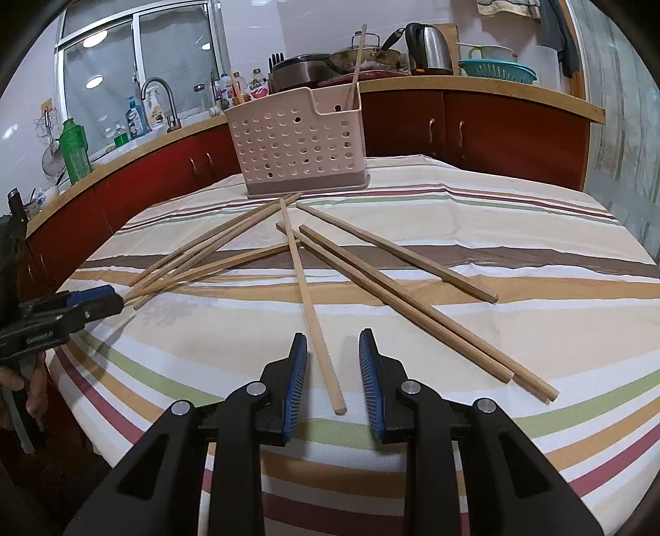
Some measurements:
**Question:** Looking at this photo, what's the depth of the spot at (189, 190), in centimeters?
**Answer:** 76.2 centimeters

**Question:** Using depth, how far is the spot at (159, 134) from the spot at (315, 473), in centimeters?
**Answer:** 153.9 centimeters

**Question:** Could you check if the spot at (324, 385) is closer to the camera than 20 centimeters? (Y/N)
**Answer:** Y

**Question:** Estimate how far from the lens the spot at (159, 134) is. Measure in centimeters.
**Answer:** 96.5 centimeters

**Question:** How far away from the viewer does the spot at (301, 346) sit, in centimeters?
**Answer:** 11.1 centimeters

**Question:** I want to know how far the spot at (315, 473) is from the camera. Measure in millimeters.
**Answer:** 81 millimeters

